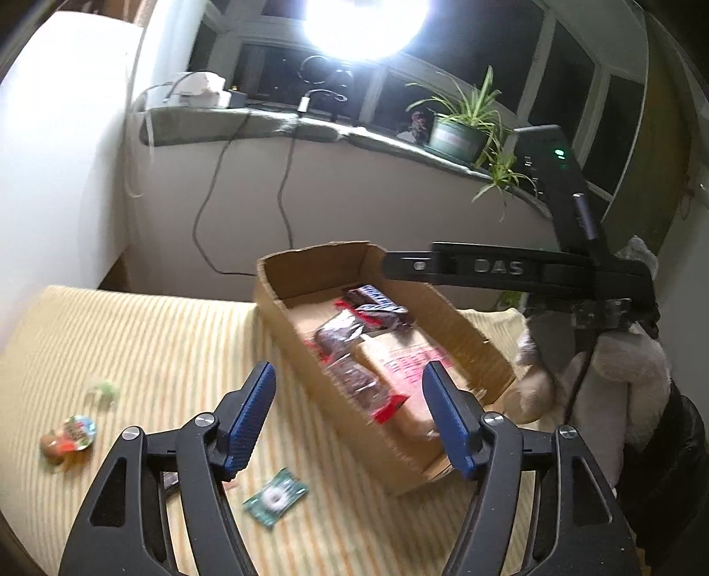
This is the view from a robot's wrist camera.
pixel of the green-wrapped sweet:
x=275, y=496
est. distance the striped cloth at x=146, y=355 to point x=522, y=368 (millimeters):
477
